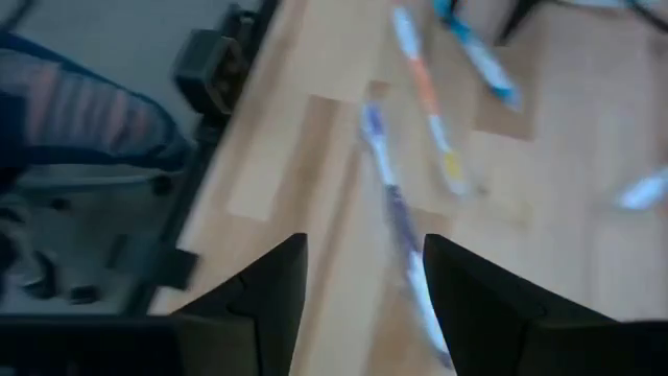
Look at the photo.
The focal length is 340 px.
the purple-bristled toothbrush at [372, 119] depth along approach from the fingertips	0.17 metres.
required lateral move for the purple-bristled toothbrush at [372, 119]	Right.
